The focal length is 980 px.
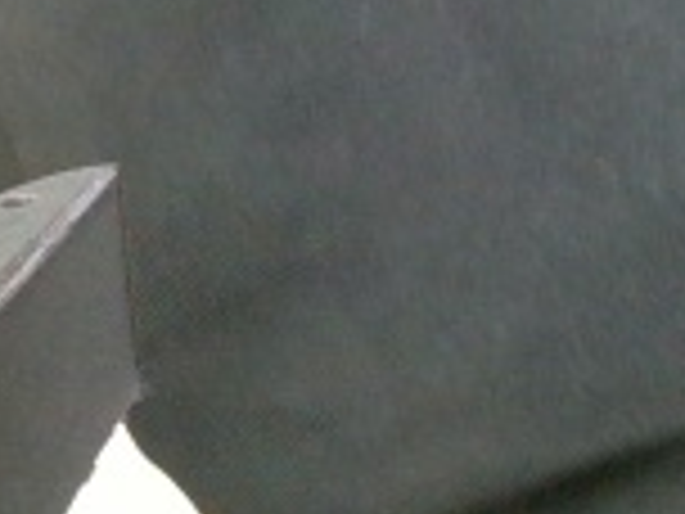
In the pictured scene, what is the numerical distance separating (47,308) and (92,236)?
0.035 feet

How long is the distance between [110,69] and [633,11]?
8.6 cm

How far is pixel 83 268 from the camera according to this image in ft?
0.292

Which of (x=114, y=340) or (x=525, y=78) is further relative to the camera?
(x=525, y=78)

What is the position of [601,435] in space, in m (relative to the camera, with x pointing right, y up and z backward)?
(0.033, -0.023, -0.125)

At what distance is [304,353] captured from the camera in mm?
146

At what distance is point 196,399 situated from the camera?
0.136 m

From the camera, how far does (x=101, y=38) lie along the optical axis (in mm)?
159

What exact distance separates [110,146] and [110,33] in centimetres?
2.0

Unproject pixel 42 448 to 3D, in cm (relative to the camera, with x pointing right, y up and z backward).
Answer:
(-2.4, -1.5, -8.3)

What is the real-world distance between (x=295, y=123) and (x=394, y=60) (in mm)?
19

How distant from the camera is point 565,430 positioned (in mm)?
127

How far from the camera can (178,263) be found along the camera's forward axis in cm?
14.4

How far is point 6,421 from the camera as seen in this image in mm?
77

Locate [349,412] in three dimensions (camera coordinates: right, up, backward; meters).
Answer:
(0.001, -0.022, -0.142)

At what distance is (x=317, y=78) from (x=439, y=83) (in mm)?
20

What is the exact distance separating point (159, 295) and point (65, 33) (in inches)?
1.93

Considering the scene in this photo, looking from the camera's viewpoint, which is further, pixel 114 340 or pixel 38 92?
pixel 38 92

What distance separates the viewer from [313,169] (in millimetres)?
155

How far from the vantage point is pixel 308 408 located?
143mm
